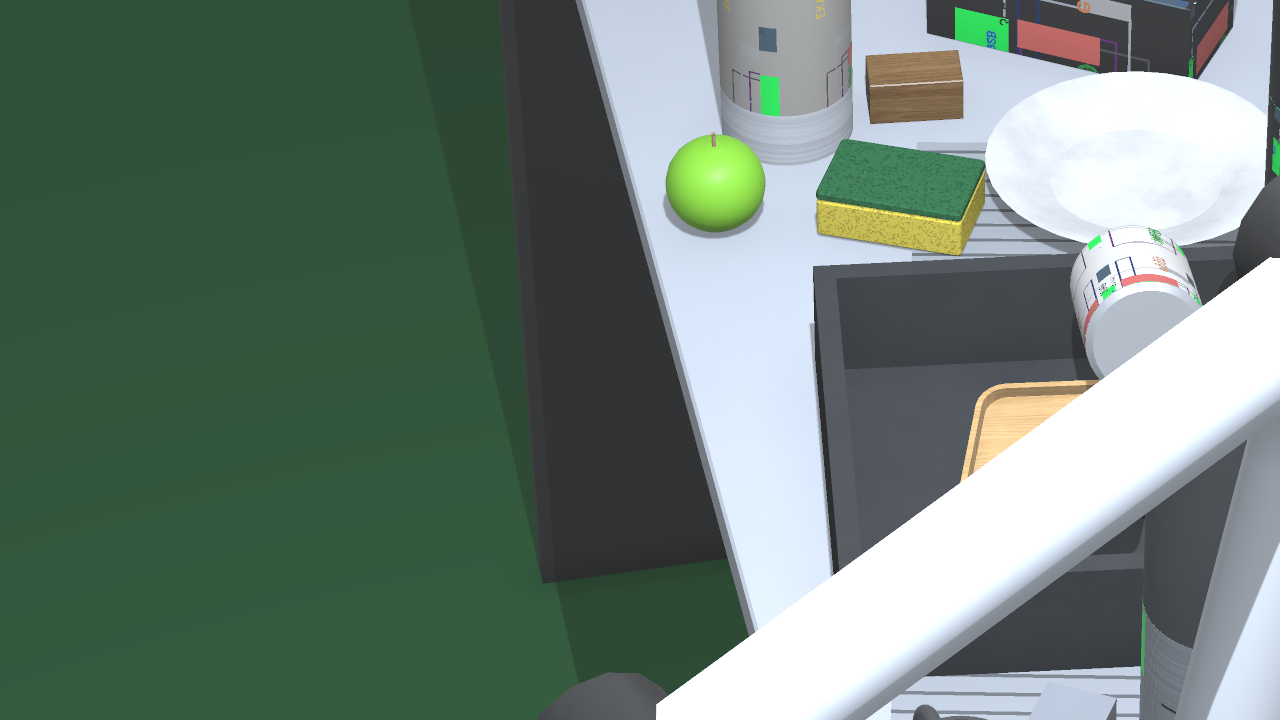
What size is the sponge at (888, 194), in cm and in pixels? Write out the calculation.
Real size ≈ 10.6 cm
Edges: (820, 184), (981, 209)
Apparent size = √((981 − 820)² + (209 − 184)²) = 163 px
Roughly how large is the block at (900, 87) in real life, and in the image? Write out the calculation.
Real size ≈ 6.5 cm
Edges: (866, 89), (962, 84)
Apparent size = √((962 − 866)² + (89 − 84)²) = 96 px
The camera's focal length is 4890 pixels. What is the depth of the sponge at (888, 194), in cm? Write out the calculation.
Depth = focal length × real size / apparent size = 4890 × 10.6 / 163 = 318.0 cm
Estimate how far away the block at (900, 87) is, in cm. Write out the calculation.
Depth = focal length × real size / apparent size = 4890 × 6.5 / 96 = 331.1 cm
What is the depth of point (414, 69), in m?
5.00
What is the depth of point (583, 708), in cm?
227.2
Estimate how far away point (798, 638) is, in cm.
226.7
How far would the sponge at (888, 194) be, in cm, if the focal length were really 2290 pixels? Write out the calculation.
Depth = focal length × real size / apparent size = 2290 × 10.6 / 163 = 148.9 cm
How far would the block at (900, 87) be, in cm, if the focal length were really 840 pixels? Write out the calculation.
Depth = focal length × real size / apparent size = 840 × 6.5 / 96 = 56.9 cm
